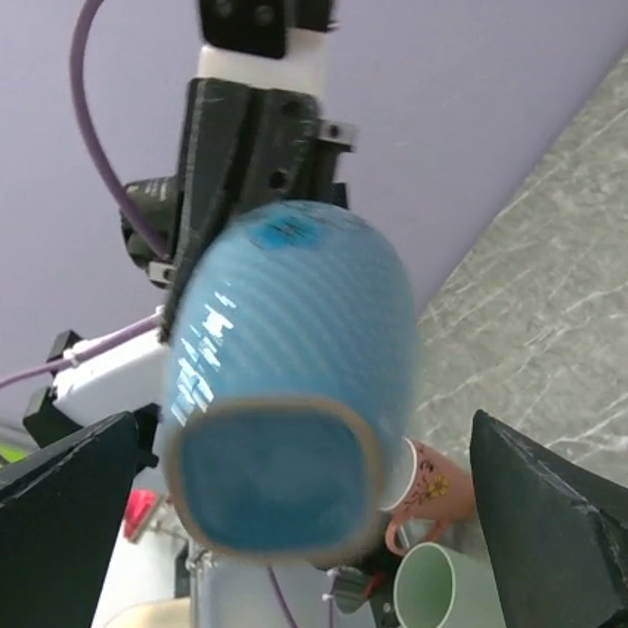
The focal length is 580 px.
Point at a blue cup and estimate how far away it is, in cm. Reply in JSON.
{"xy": [288, 387], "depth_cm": 12.3}
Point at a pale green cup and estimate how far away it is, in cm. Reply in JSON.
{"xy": [426, 584], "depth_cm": 53.5}
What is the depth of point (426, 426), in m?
0.76
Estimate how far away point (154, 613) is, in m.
1.66
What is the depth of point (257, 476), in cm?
13.1
